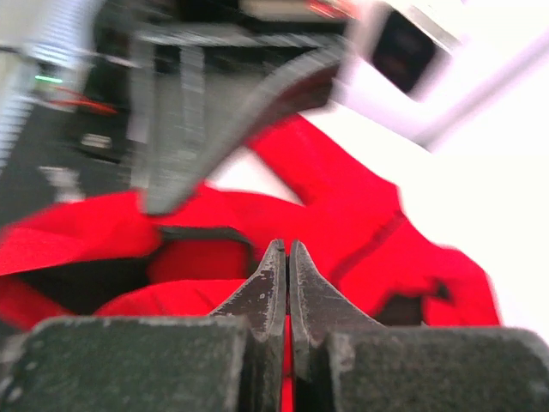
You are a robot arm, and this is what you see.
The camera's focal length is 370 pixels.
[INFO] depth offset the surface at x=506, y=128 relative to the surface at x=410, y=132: -16.3 centimeters
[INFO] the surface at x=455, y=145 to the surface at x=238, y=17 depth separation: 73.9 centimeters
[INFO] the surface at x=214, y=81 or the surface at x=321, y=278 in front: the surface at x=321, y=278
